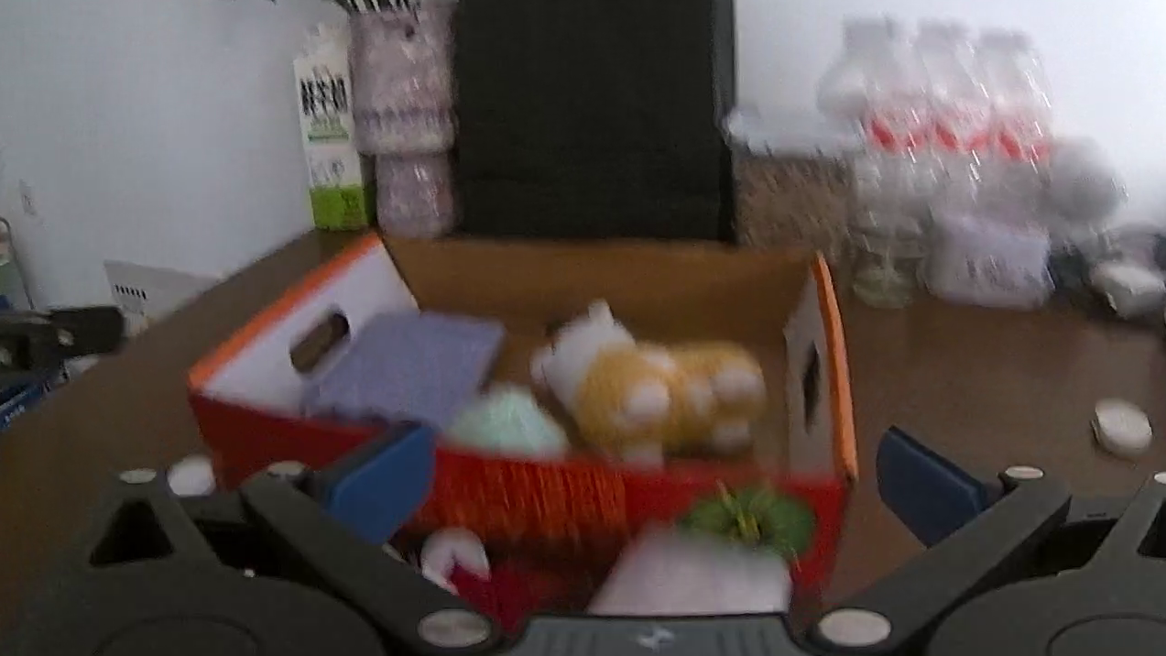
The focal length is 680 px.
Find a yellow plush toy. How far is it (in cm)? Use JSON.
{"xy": [637, 401], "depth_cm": 32.8}
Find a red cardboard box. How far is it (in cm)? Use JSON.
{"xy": [770, 302], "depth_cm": 46.6}
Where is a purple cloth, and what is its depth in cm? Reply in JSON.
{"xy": [408, 365], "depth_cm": 38.6}
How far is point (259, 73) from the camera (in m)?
0.804
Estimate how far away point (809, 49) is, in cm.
63.3
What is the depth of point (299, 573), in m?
0.069
